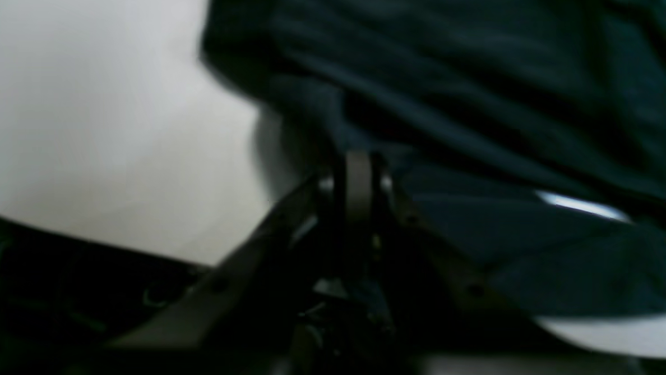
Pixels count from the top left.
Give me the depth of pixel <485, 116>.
Around 154 mm
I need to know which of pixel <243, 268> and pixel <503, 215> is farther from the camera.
Pixel <503, 215>
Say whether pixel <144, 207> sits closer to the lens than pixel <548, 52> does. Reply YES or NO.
YES
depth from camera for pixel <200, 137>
Around 136 mm
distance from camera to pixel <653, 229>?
Around 163 mm
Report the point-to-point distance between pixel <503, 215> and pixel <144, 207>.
Around 163 mm
